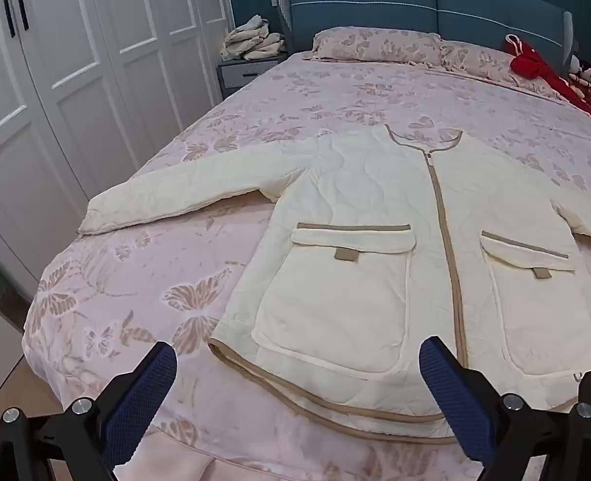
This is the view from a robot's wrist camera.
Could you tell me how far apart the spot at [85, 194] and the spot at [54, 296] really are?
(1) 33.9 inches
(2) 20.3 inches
1
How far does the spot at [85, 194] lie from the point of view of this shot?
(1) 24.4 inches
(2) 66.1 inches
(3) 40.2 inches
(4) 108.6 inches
3
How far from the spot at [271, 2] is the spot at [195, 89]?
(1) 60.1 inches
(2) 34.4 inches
2
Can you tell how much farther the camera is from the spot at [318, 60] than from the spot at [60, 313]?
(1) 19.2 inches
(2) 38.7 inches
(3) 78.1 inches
2
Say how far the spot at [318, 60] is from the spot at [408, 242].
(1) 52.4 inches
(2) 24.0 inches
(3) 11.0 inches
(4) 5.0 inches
1
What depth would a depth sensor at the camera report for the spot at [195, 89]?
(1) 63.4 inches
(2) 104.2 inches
1
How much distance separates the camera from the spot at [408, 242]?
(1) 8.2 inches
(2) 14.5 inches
2
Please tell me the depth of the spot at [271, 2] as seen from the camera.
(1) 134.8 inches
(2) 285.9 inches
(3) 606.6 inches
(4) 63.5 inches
4
